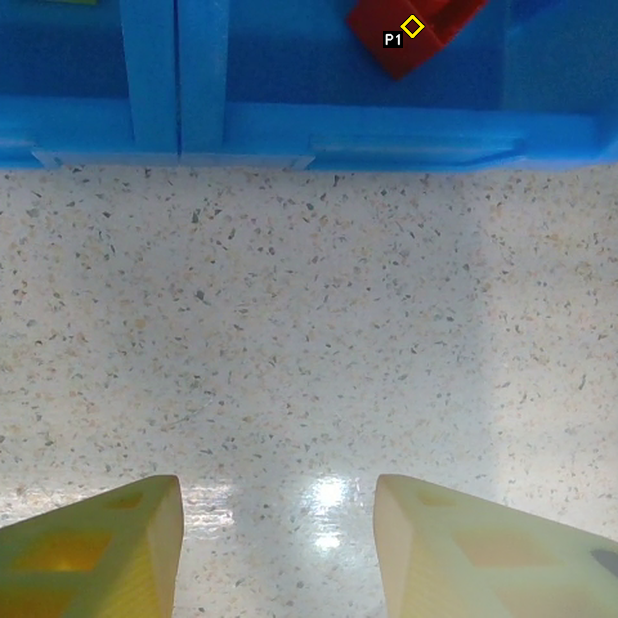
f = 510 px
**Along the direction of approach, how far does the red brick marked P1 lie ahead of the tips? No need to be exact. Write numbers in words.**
One hundred twenty-seven millimetres.

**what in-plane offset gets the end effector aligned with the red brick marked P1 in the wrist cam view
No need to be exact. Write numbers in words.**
Right forty-six millimetres, up eighty-five millimetres.

